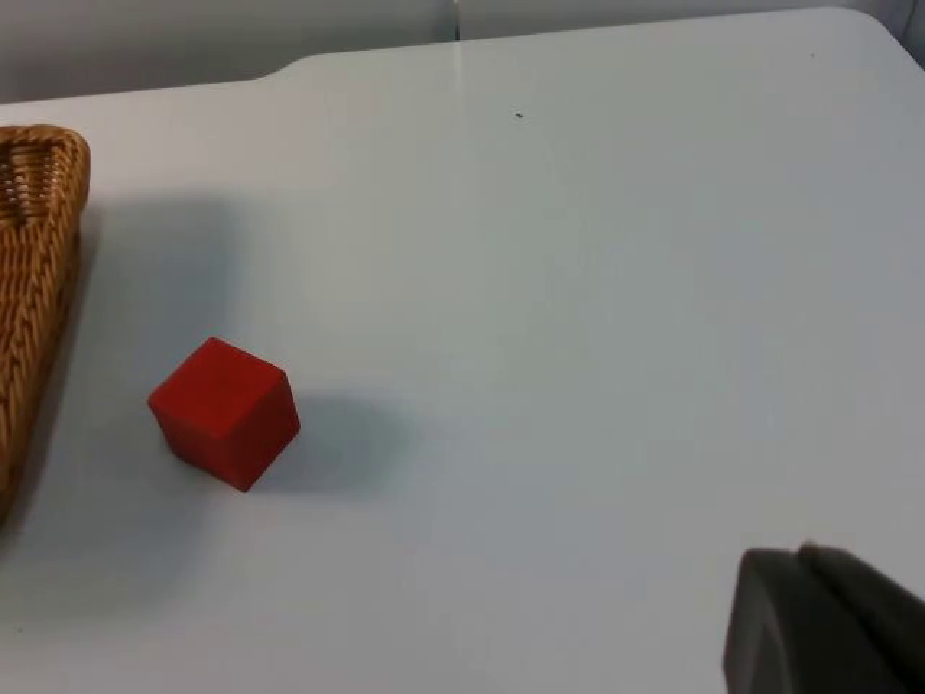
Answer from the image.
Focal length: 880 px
Question: Does the width of the cube exceed 0.03 metres?
Answer: Yes.

Question: How much distance separates the camera from the cube? A rough figure will do.
Answer: 0.43 metres.

